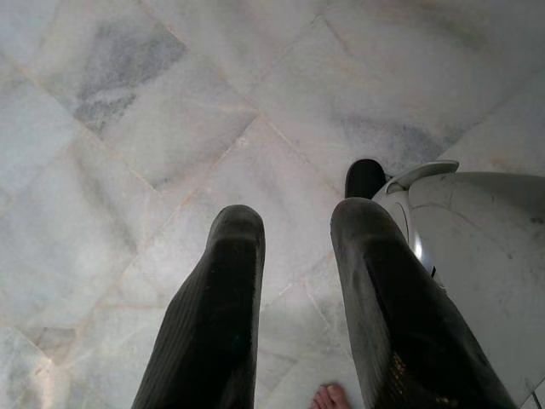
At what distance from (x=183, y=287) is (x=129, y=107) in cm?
67.7

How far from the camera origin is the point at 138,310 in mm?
705

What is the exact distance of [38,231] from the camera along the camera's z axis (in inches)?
28.36

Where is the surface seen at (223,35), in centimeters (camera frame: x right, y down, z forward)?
(-9.4, -30.5, 62.6)

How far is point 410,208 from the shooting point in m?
0.284

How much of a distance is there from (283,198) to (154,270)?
0.972ft

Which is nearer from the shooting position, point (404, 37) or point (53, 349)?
point (404, 37)

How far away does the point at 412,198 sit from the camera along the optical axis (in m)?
0.290

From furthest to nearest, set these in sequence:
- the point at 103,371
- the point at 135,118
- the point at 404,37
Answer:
the point at 103,371
the point at 135,118
the point at 404,37

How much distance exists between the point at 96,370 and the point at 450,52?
927mm

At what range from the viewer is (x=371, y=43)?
59.8 centimetres

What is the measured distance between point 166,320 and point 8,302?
0.903 meters

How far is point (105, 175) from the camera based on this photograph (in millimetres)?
685

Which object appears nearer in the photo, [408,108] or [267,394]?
[408,108]

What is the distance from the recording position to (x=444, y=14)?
58.2 cm

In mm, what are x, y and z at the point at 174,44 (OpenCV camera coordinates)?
(-188, -294, 639)

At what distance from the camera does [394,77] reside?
0.598 meters

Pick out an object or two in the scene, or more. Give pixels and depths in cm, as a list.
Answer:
- pale marble floor (129, 128): 66.7 cm
